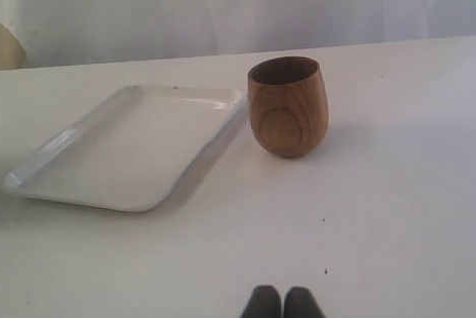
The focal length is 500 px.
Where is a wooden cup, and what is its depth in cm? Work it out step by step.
Location: (286, 107)
Opposite edges: (285, 56), (292, 159)
Span in the image = √((292 - 285)² + (159 - 56)²) = 103 px
Real span ≈ 10.0 cm
Depth = focal length × real span / span in the image = 500 × 10.0 / 103 = 48.5 cm
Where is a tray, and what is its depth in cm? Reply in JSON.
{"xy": [126, 146], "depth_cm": 54.4}
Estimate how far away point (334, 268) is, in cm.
35.1
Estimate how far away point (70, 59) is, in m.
0.826
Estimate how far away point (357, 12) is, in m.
0.732
